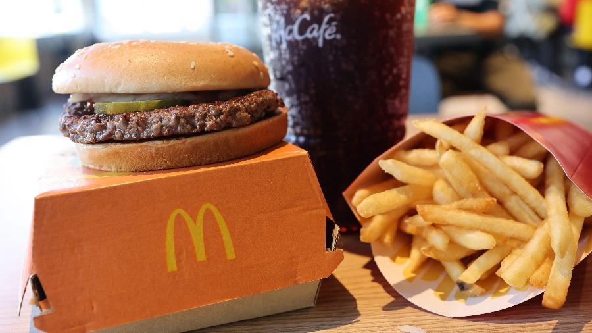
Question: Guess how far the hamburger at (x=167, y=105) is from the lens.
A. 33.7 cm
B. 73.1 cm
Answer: A.

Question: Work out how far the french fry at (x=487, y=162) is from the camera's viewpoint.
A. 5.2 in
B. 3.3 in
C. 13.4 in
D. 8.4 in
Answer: C.

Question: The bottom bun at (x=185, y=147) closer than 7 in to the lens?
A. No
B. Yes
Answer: A.

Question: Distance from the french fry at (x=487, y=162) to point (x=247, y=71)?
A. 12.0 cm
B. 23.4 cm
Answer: A.

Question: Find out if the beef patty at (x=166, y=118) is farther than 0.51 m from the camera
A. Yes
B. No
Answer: B.

